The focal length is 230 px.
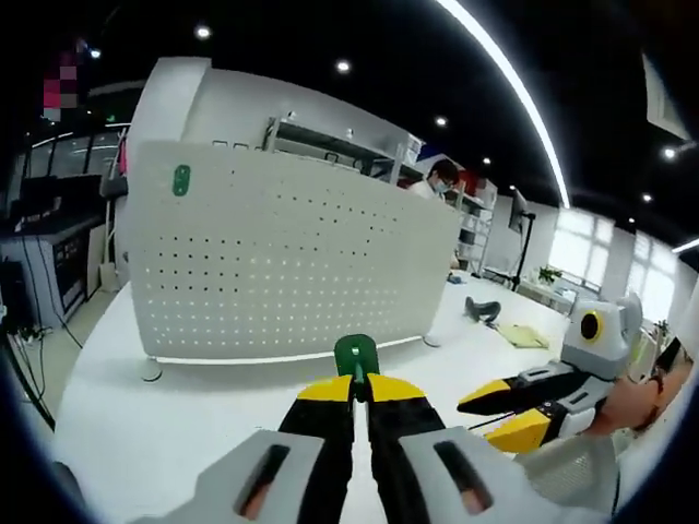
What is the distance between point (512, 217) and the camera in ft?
5.297

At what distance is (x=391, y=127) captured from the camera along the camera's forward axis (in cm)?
306.1

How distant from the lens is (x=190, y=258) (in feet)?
0.918

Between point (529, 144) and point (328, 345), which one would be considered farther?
point (529, 144)

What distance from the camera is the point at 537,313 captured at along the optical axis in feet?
3.671

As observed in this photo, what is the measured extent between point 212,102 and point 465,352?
310.7 cm

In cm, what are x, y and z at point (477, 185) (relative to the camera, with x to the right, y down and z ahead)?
(272.1, -183.3, 437.9)

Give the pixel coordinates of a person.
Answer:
[442, 180]

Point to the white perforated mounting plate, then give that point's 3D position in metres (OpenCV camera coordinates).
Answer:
[284, 273], at (-0.117, 0.010, 0.369)

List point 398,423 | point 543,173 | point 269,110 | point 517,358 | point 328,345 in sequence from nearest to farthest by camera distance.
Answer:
point 398,423 < point 328,345 < point 517,358 < point 269,110 < point 543,173

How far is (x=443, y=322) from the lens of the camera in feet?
2.545

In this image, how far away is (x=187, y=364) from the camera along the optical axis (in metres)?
0.312

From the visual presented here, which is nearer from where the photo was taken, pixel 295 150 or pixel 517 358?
pixel 517 358

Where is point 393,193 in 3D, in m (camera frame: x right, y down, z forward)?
(0.074, -0.143, 0.428)

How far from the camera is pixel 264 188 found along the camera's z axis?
1.013ft

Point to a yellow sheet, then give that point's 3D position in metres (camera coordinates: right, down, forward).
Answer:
(525, 336), at (0.689, 0.280, 0.714)

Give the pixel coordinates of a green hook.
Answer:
(181, 180)

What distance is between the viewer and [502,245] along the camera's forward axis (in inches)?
169.25

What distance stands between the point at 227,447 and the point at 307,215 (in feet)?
1.210

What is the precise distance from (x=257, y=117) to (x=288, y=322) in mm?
2704

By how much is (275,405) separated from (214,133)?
275.4cm
